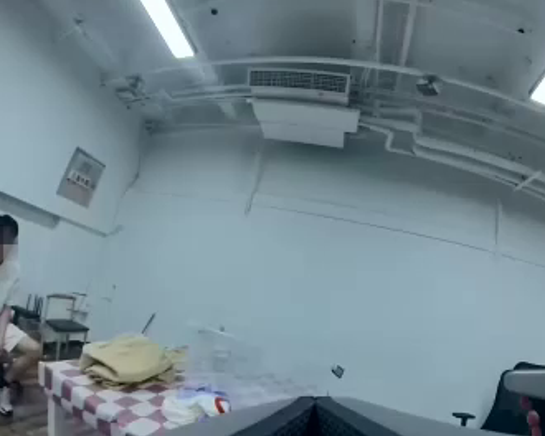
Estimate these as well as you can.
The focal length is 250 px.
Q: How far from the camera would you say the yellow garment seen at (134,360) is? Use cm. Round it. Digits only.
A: 78
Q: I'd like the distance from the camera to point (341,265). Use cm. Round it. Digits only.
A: 225
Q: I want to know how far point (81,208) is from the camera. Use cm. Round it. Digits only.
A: 265
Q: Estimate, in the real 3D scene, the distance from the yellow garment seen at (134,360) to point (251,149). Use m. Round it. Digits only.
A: 2.59
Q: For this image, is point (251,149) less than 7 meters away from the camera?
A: Yes
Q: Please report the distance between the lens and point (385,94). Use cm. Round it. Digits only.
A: 212
